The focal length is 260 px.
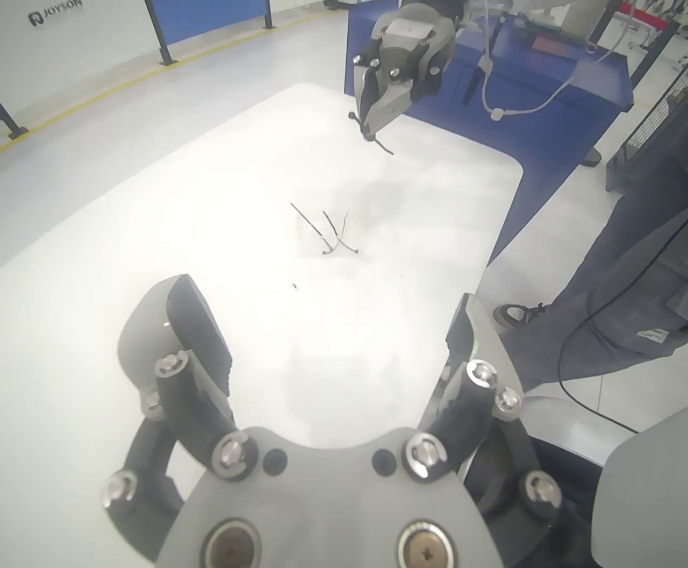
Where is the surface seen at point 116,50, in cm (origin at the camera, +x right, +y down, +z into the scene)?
(-194.7, -207.9, 204.7)

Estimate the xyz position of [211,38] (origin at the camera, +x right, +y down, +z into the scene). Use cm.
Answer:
(-136.2, -271.6, 265.2)

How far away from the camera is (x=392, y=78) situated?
0.218 metres

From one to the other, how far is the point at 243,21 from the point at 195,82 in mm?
1316

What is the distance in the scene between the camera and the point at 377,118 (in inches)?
8.77

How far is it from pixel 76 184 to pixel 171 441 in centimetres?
222.0

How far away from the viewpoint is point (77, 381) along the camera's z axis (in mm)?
278

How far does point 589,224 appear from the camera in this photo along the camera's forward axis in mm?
1409

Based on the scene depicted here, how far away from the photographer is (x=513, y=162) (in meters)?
0.519

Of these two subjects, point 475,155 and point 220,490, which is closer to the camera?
point 220,490

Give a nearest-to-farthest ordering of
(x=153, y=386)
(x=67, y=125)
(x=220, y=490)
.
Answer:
(x=220, y=490) < (x=153, y=386) < (x=67, y=125)

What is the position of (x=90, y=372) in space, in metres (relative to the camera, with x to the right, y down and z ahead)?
(-0.286, 0.103, 0.284)

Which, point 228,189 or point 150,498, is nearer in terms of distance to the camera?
point 150,498

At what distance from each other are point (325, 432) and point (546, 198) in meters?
0.715

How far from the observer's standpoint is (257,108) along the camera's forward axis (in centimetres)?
58.8

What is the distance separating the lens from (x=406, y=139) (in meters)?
0.541

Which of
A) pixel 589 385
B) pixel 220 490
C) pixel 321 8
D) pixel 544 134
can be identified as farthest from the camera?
pixel 321 8

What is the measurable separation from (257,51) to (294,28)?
87.1 cm

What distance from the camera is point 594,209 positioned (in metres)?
1.473

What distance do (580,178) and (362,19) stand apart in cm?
192.6

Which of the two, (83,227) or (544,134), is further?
(544,134)

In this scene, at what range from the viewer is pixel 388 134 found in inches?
21.63

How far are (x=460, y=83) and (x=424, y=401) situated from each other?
66.1 cm
